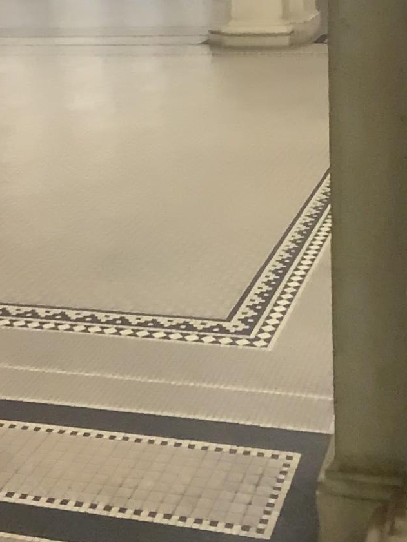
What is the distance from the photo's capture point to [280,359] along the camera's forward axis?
3.43 metres

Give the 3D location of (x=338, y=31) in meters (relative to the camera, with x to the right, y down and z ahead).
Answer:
(0.27, -0.48, 2.01)

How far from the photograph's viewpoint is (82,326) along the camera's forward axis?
374cm

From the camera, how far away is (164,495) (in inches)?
107

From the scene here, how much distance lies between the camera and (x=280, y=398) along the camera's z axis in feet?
10.4

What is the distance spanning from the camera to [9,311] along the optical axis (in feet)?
12.7

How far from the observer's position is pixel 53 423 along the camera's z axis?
3100 mm

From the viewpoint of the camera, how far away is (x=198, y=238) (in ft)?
14.9

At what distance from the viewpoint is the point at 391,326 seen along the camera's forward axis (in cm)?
216

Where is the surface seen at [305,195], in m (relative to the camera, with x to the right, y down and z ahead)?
(0.49, -0.36, 4.93)

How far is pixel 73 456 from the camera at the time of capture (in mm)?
2917
